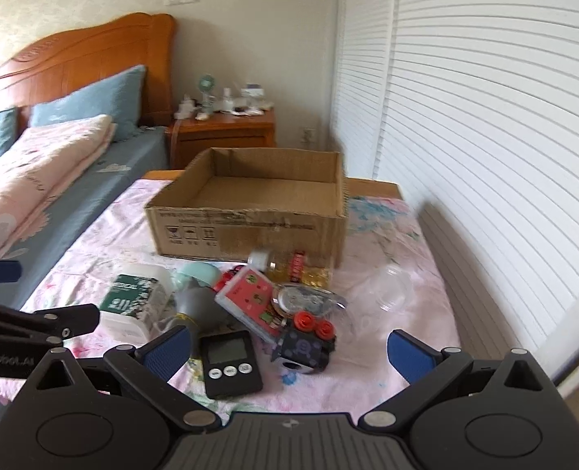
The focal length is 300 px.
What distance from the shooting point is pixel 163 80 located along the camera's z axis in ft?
4.14

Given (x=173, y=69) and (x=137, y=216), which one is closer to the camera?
(x=137, y=216)

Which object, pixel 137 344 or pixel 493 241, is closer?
pixel 137 344

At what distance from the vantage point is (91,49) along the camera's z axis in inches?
44.29

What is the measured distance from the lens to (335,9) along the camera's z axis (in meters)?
1.28

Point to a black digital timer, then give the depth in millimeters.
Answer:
(230, 363), 261 millimeters

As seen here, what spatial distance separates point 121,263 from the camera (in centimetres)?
38.9

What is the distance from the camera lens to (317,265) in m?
0.36

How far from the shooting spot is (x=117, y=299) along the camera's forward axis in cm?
27.9

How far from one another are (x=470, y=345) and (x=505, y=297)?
0.450ft

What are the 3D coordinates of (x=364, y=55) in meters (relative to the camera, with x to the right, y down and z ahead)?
(0.288, -0.705, 1.017)

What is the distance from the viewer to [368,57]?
0.98 m

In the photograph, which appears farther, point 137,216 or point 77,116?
point 77,116

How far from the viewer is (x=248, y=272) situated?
1.022 ft

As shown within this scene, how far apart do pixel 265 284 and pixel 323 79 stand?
1542mm

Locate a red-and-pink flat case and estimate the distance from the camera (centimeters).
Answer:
(251, 298), 29.4 centimeters

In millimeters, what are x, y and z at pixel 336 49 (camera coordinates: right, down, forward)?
(246, -999, 1401)

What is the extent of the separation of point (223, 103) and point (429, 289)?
1383 millimetres

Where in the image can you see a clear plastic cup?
[390, 292]

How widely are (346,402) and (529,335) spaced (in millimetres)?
315
